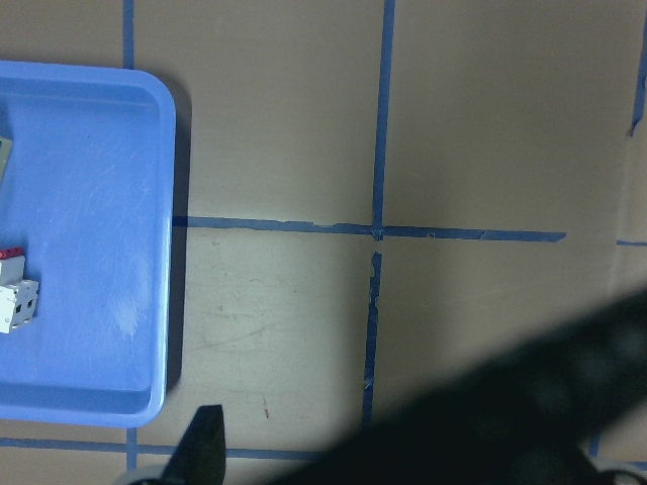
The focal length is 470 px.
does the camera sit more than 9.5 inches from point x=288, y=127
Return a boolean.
true
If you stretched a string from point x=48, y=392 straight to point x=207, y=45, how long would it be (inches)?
~14.7 inches
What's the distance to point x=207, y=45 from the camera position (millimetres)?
~433 millimetres
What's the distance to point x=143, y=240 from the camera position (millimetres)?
~453 millimetres
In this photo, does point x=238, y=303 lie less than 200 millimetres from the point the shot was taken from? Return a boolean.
false
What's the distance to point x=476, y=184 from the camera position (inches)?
~17.8 inches
